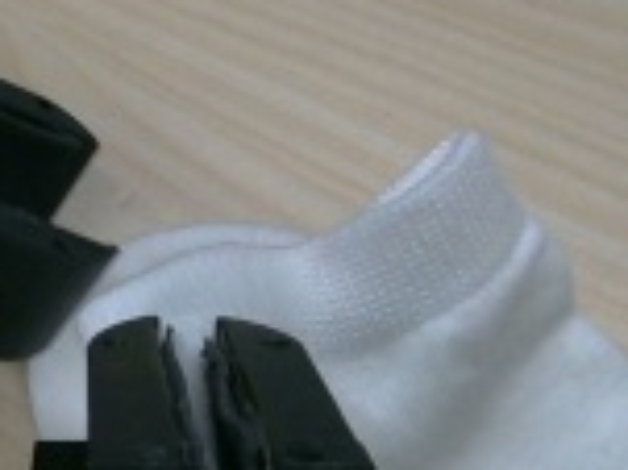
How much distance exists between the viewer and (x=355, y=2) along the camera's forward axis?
0.229 metres

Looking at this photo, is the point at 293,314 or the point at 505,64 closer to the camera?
the point at 293,314

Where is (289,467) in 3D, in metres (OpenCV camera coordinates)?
(-0.002, 0.017, 0.067)

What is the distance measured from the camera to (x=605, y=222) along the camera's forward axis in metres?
0.190

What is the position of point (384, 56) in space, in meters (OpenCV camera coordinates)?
(0.014, -0.040, 0.218)

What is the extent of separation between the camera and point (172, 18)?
0.226 metres

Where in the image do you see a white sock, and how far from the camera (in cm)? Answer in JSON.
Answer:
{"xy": [480, 355], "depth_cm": 11.0}

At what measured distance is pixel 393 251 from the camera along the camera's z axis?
0.107 meters

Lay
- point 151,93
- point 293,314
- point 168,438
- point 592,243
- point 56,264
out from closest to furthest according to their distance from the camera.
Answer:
1. point 168,438
2. point 293,314
3. point 56,264
4. point 592,243
5. point 151,93

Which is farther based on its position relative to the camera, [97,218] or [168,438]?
[97,218]

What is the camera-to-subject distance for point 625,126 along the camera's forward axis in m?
0.206

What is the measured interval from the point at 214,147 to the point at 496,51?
0.067 metres

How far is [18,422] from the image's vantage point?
0.517ft

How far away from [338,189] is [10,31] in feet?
0.314

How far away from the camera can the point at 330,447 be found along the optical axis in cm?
7.0

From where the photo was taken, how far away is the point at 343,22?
0.738 ft

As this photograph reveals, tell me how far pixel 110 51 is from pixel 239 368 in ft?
0.501

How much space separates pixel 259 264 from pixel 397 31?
13.1cm
